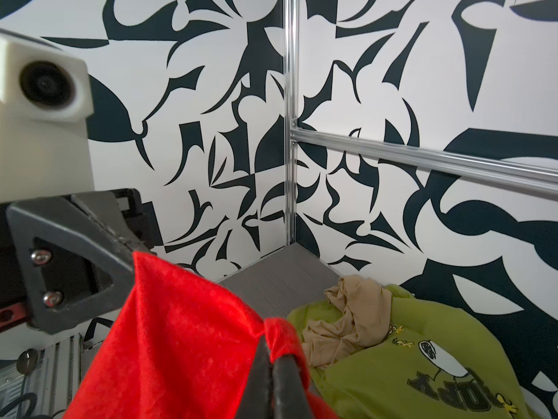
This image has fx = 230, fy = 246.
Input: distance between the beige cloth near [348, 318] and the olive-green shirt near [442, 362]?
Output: approx. 0.189 meters
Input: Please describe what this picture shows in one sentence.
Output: A gripper holds a red cloth in front of a corner with black-and-white patterned walls, where a green garment and a beige cloth lie on a grey surface, and part of another robotic device with a camera lens is visible on the left.
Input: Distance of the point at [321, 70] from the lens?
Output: approx. 0.667 meters
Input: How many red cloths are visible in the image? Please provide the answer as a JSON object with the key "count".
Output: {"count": 1}
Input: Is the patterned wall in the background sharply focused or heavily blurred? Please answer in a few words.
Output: Sharply focused.
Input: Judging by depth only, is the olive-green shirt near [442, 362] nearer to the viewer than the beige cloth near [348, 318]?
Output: yes
